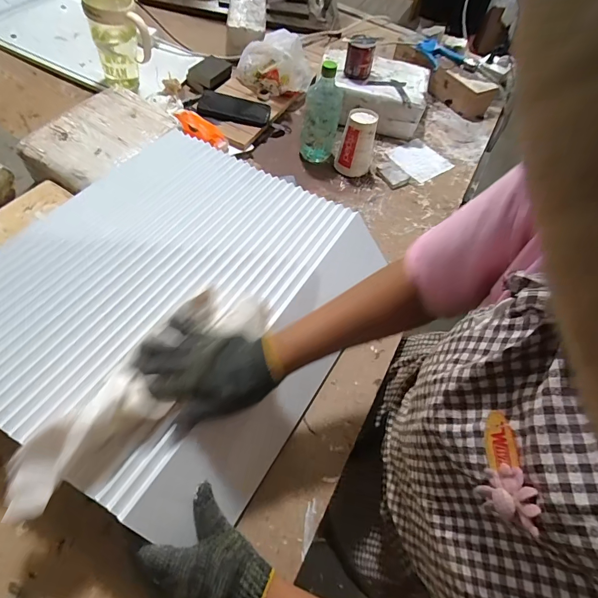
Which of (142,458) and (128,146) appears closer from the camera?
(142,458)

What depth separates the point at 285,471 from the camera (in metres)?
0.52

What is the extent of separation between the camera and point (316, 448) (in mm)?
543

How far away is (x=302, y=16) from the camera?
122.0cm

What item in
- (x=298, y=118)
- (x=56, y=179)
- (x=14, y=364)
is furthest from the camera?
(x=298, y=118)

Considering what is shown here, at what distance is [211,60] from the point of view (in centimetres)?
101.4

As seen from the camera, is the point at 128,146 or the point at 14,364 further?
the point at 128,146

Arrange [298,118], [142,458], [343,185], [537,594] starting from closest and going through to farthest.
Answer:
[537,594]
[142,458]
[343,185]
[298,118]

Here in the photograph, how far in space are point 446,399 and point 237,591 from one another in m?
0.32

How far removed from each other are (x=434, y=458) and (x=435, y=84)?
1090 millimetres

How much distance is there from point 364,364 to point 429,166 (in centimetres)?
54.4

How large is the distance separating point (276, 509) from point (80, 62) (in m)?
1.08

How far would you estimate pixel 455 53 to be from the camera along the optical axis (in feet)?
3.50

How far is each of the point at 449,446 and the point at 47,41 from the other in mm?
1258

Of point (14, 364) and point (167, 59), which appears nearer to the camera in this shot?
point (14, 364)

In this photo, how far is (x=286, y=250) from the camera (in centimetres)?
60.5

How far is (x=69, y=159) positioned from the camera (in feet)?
2.18

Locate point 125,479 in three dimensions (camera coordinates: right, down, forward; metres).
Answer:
(-0.192, 0.199, 0.409)

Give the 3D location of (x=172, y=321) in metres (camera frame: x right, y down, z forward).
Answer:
(-0.170, 0.030, 0.496)

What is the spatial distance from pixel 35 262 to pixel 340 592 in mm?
1210

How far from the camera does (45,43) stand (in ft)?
3.04

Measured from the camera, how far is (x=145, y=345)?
1.547ft

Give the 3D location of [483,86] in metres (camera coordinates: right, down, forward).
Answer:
(0.478, -0.552, 1.002)
